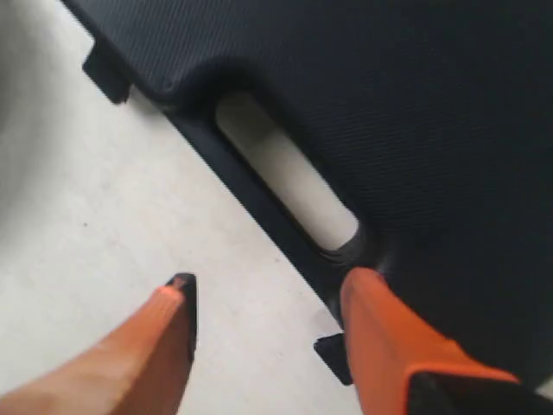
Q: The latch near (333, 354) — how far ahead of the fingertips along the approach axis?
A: 6.4 centimetres.
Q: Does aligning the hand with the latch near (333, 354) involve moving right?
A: Yes.
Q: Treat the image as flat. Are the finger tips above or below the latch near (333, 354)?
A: Above.
